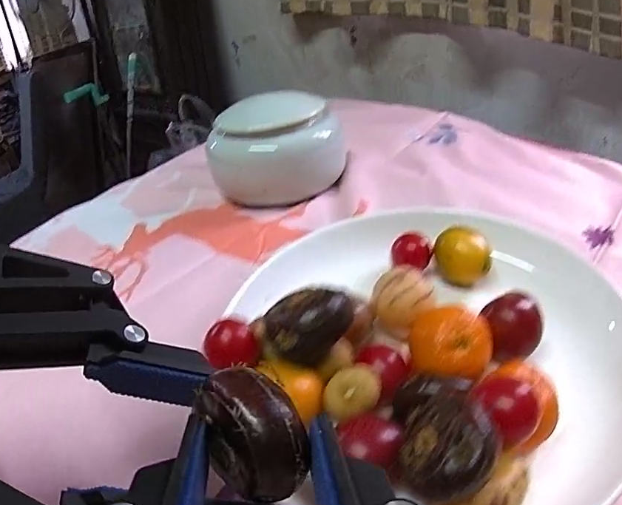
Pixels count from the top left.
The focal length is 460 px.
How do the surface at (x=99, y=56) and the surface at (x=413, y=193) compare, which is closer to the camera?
The surface at (x=413, y=193).

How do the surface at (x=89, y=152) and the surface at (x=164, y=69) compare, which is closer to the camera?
The surface at (x=164, y=69).

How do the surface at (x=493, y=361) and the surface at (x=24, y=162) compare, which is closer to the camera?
The surface at (x=493, y=361).

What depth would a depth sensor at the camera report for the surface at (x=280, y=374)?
Around 0.21 m.

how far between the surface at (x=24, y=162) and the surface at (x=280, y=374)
Around 2.04 m.

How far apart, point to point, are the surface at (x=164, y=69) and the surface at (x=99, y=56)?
Around 0.51 m.

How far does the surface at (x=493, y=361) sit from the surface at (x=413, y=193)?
Around 0.21 m.

